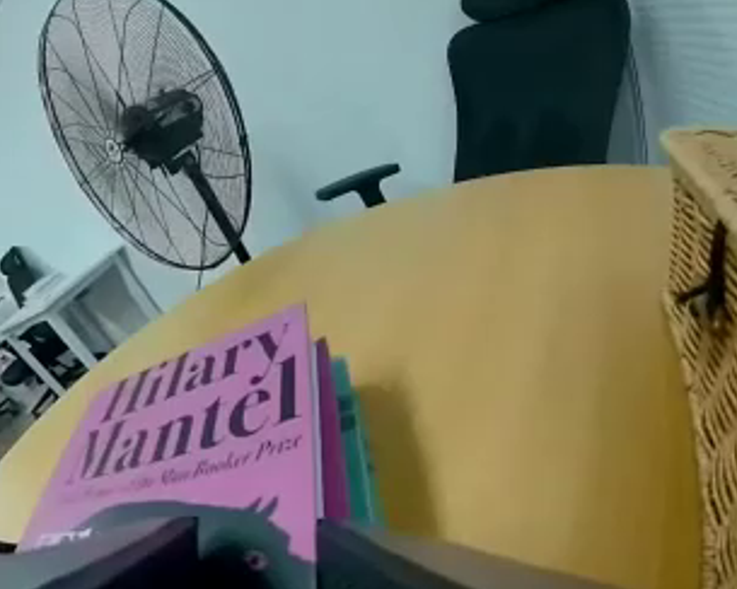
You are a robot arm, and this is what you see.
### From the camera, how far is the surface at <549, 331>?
The range from the camera to the surface at <549, 331> is 229 mm.

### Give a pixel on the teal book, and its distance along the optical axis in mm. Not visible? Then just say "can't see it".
<351, 430>, 169 mm

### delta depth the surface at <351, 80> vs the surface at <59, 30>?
How much farther the surface at <351, 80> is than the surface at <59, 30> from the camera: 511 mm.

